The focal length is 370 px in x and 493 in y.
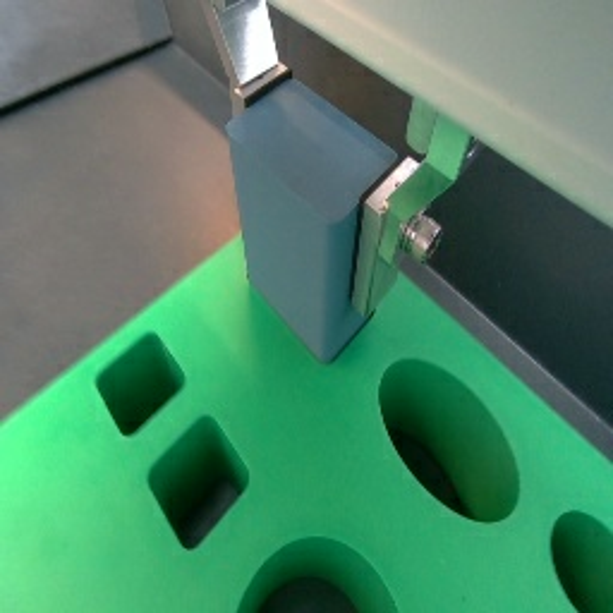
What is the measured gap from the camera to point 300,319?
0.148 meters

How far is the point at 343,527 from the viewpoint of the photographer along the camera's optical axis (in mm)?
123

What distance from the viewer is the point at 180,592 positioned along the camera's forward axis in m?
0.112

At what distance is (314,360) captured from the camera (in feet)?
0.509

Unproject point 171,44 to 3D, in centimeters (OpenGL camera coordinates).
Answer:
(-13.1, 20.1, -37.9)

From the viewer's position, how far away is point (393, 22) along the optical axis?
7.3 centimetres

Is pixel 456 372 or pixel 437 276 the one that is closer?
pixel 456 372

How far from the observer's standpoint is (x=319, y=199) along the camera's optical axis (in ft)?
0.350

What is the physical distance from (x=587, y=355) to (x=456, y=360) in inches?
3.74

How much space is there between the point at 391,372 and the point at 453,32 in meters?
0.111

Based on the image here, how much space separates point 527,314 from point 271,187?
17.2 centimetres

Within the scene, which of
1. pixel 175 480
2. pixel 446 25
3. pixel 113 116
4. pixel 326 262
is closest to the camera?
pixel 446 25

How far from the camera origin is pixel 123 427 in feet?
0.548

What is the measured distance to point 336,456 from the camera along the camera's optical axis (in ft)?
0.444

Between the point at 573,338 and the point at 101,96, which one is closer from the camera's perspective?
the point at 573,338

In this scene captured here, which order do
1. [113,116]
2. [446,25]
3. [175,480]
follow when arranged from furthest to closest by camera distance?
[113,116], [175,480], [446,25]

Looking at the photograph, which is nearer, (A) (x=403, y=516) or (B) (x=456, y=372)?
(A) (x=403, y=516)

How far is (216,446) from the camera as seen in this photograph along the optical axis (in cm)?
15.4

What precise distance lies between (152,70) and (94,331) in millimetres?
228

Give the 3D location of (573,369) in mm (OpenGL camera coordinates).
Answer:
(150, -26, -203)

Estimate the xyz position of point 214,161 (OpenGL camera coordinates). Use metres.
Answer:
(-0.066, 0.085, -0.291)

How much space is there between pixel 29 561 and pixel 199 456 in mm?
59

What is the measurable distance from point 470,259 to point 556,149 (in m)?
0.176
